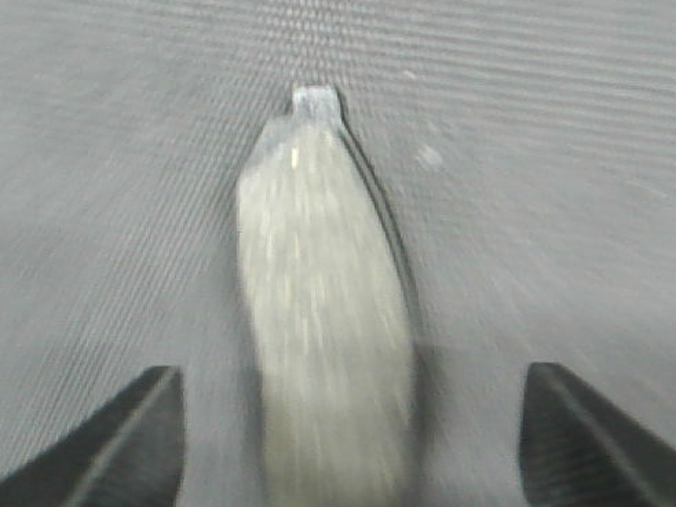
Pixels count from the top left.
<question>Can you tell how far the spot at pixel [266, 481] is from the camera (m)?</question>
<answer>Around 0.182 metres.</answer>
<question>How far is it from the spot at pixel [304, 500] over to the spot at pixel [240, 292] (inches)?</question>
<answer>The distance is about 2.2 inches.</answer>
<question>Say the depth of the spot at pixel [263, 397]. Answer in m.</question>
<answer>That's 0.179 metres.</answer>
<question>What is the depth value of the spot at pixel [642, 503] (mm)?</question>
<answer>78 millimetres or so.</answer>
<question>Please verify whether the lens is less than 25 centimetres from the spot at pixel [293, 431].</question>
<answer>yes</answer>
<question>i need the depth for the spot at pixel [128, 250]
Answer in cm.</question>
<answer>I'd estimate 18.1 centimetres.</answer>
